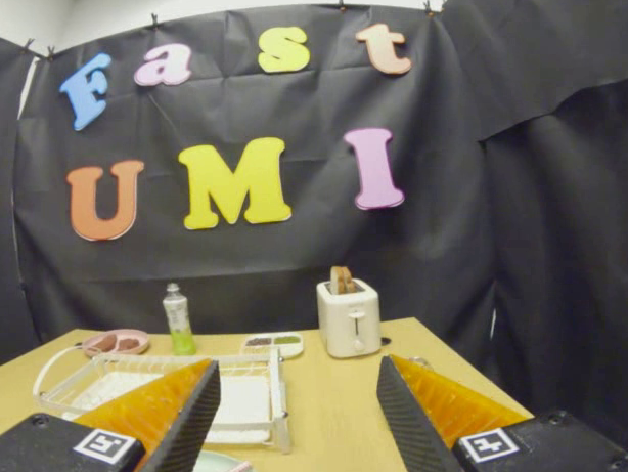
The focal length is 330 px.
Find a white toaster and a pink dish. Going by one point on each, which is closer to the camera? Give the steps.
White toaster: at (350, 317), depth ≈ 71.6 cm
Pink dish: at (117, 342), depth ≈ 82.7 cm
Compare the depths: 71.6 < 82.7
Answer: white toaster
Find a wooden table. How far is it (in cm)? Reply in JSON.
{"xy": [345, 462], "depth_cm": 33.0}
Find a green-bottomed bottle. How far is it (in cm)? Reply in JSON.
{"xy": [179, 319], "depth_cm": 77.3}
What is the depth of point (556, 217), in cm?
66.1
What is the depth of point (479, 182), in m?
1.025
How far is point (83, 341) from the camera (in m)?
0.824
